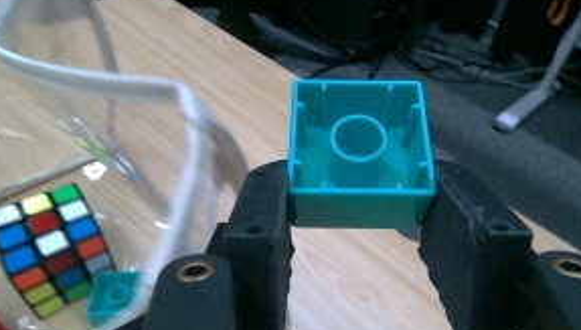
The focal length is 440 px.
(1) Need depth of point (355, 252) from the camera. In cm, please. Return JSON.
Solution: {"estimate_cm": 36.6}
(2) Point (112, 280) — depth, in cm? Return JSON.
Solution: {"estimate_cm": 31.0}
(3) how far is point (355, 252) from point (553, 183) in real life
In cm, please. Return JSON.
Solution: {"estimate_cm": 129.2}
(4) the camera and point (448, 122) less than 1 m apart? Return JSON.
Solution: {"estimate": false}
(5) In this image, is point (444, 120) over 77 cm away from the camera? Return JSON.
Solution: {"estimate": true}
